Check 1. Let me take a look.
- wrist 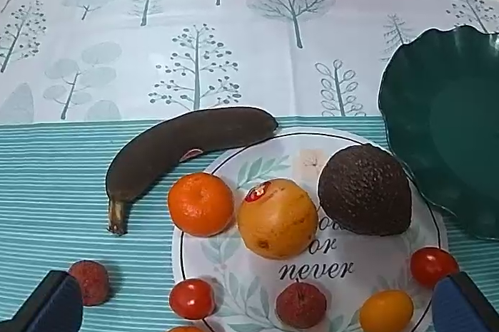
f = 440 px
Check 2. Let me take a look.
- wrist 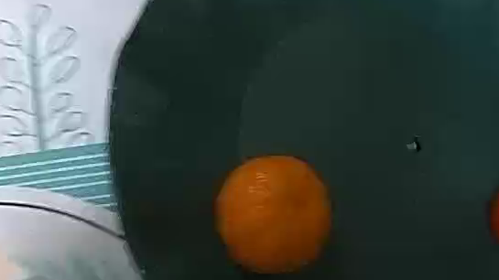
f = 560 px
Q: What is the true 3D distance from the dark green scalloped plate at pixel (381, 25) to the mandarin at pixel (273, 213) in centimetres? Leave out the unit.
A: 11.9
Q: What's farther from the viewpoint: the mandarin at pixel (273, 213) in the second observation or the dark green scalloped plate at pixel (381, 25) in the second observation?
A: dark green scalloped plate
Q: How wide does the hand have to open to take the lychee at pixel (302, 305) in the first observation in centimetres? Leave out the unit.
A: 3.3
